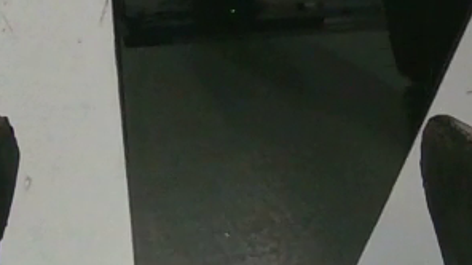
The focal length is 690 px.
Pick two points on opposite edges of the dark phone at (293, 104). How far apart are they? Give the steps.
Physical span ≈ 6.9 cm
Edge pixels: (121, 103), (428, 106)
Apparent span = √((428 − 121)² + (106 − 103)²) = 307 px
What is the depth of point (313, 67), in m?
0.145
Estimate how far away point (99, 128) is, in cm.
27.0
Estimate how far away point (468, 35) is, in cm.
28.5
